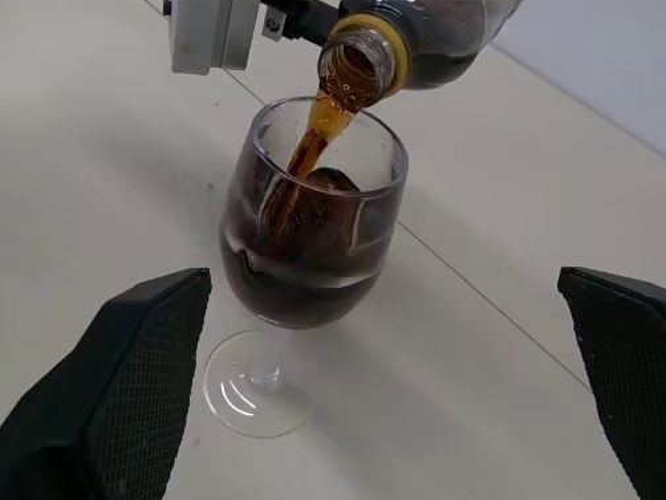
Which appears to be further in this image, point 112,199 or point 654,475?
point 112,199

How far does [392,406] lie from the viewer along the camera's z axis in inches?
12.57

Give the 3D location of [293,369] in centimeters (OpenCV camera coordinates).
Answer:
(-2.3, 7.2, 31.8)

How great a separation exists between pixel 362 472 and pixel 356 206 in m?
0.169

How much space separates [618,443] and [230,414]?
0.784ft

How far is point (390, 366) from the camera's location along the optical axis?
33.7 cm

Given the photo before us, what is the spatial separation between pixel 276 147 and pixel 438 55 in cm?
7.4

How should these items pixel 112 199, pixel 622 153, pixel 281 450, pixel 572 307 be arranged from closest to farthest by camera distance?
pixel 572 307 < pixel 281 450 < pixel 112 199 < pixel 622 153

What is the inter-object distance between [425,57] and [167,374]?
0.166 meters

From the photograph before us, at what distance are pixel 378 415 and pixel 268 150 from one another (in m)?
0.184

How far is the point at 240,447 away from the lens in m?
0.280

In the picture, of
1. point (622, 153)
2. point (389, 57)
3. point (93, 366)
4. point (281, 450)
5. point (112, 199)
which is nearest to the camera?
point (93, 366)

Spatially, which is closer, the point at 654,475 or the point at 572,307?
the point at 654,475

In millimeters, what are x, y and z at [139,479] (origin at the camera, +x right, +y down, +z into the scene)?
(-26, 30, 69)

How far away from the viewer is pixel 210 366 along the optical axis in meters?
0.305

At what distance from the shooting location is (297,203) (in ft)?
0.618

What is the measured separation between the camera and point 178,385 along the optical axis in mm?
85

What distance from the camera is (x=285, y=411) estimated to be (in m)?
0.300

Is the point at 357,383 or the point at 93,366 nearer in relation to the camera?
the point at 93,366

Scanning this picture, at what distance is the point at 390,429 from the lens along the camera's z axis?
1.015 feet

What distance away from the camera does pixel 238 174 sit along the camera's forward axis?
0.662 feet

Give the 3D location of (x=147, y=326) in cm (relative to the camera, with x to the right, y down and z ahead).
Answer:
(-2.6, 1.1, 7.3)

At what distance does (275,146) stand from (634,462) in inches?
6.42
